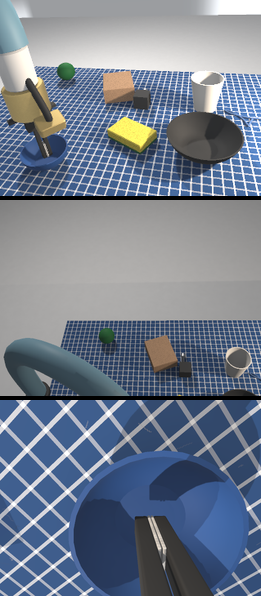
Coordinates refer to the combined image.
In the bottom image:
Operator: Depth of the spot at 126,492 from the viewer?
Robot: 12.3 cm.
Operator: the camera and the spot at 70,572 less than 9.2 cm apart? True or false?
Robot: False.
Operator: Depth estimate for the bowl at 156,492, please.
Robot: 12.4 cm.
